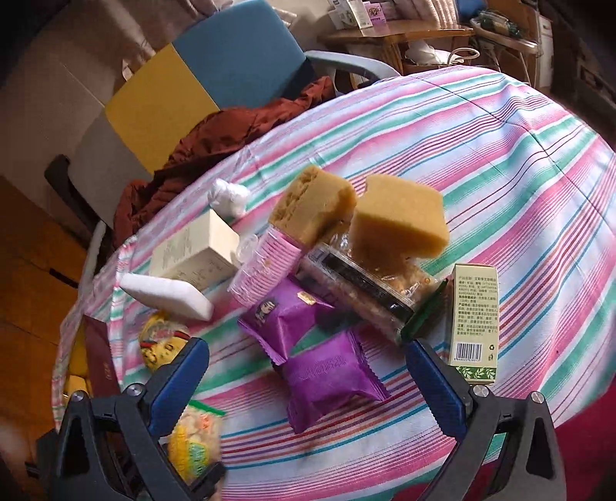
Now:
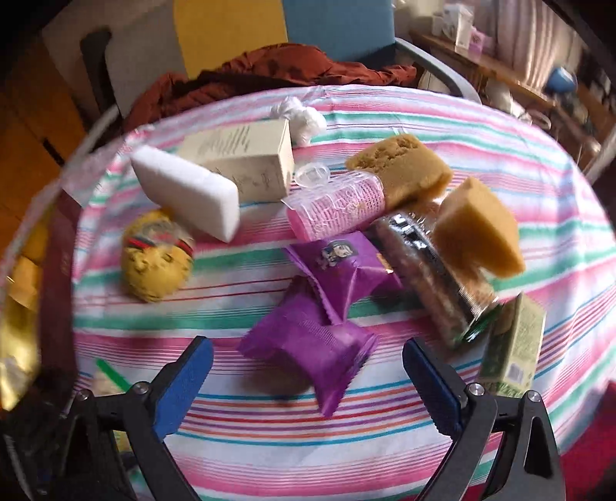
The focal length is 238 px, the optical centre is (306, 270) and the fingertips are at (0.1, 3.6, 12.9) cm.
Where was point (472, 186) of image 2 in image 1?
[368, 188]
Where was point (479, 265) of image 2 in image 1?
[408, 257]
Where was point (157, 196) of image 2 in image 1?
[150, 305]
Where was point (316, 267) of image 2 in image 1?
[257, 325]
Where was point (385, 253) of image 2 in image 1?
[317, 285]
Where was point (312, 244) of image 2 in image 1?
[250, 310]
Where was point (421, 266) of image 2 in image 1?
[342, 286]
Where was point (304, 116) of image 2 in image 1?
[227, 195]
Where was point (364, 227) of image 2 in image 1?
[293, 271]
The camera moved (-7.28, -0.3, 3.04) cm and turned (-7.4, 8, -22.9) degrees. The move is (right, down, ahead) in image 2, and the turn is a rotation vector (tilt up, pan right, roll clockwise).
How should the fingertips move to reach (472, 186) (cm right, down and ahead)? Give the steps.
Match in image 1: (368, 188)
Lens distortion: too large to triangulate
Depth ≈ 13.5 cm
Right of the camera ≈ 12.2 cm
Down from the camera ≈ -6.2 cm
Offset = (right, down, depth) - fingertips = (12.2, -6.2, 13.5) - (0.1, 3.6, 12.9) = (12.1, -9.8, 0.6) cm
Between the fingers? no
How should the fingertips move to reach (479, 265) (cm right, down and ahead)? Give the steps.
Match in image 1: (408, 257)
Lens distortion: too large to triangulate
Depth ≈ 13.5 cm
Right of the camera ≈ 12.2 cm
Down from the camera ≈ -0.3 cm
Offset = (right, down, depth) - fingertips = (12.2, -0.3, 13.5) - (0.1, 3.6, 12.9) = (12.1, -3.9, 0.6) cm
Between the fingers? no
